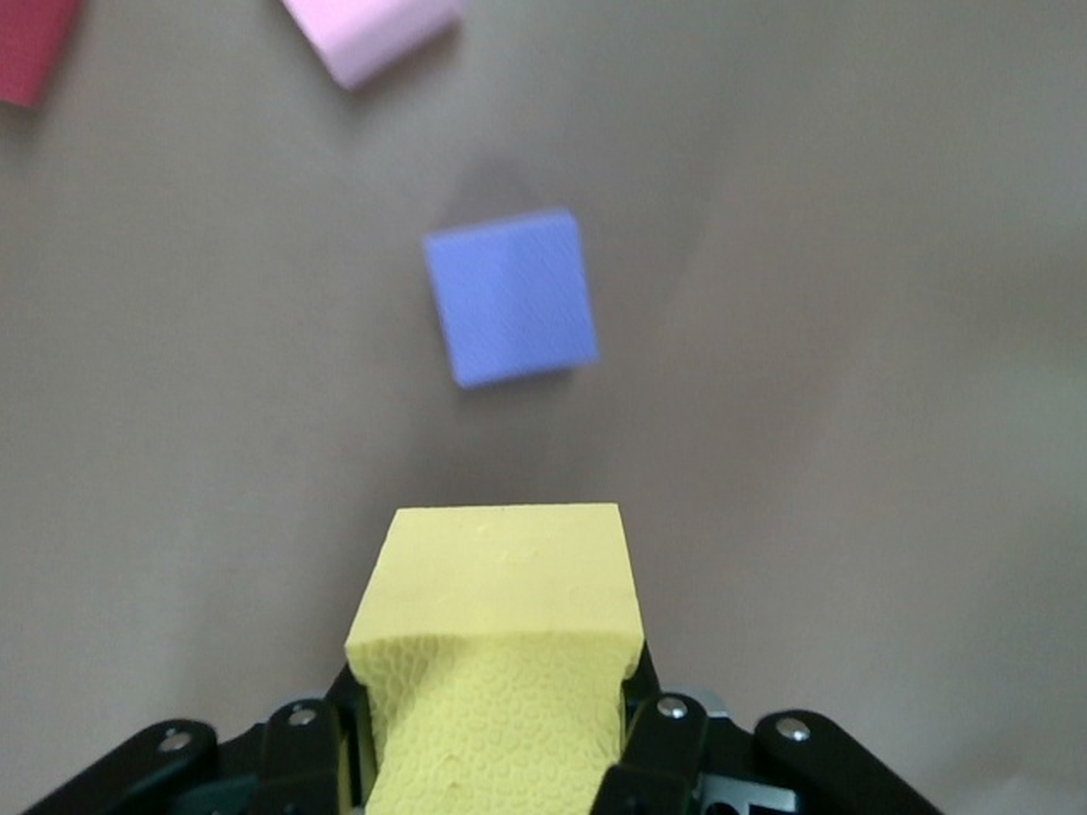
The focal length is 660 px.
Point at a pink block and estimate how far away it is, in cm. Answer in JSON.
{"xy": [357, 34], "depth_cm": 24.7}
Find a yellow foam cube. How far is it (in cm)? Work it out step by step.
Location: (496, 637)
Opposite edges: (349, 659), (636, 659)
Span in pixels = 636 - 349 = 287 px
True span ≈ 5.3 cm
Distance = focal length * true span / span in pixels = 660 * 5.3 / 287 = 12.2 cm
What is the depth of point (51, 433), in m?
0.308
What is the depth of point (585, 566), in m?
0.142
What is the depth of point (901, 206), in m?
0.340
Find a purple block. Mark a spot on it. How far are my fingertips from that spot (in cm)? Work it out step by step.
Where the fingertips would meet: at (504, 649), depth ≈ 16.4 cm
Purple block: at (506, 279), depth ≈ 26.4 cm
Forward = object depth - fingertip depth = 26.4 - 16.4 = 10.0 cm
Right of the fingertips ≈ -0.5 cm
Down from the fingertips ≈ -11.2 cm
Distance = sqrt(forward^2 + right^2 + down^2) = sqrt(10.0^2 + (-0.5)^2 + (-11.2)^2) = 15.0 cm
